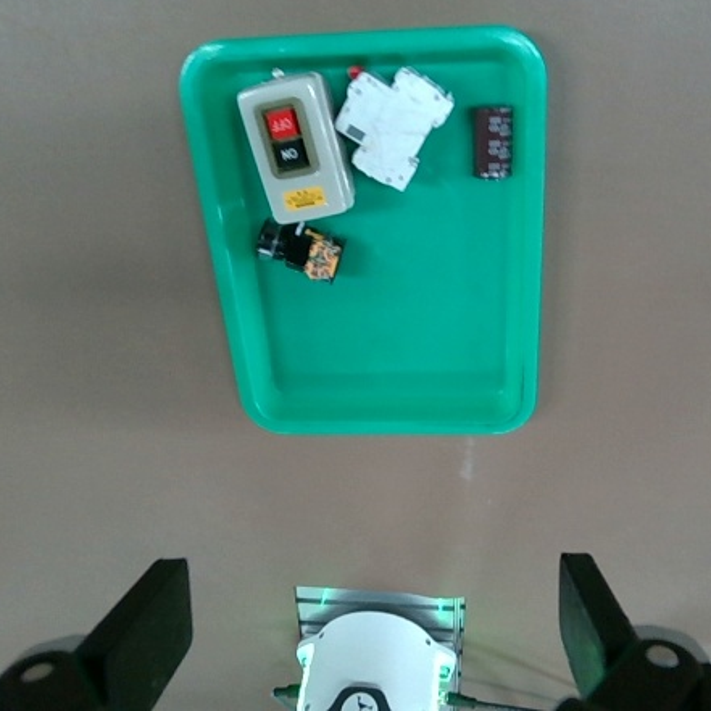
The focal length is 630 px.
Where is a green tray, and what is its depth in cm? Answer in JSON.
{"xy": [418, 344], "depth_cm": 55.7}
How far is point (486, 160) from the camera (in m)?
0.458
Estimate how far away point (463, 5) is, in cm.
43.8
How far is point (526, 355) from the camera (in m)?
0.529
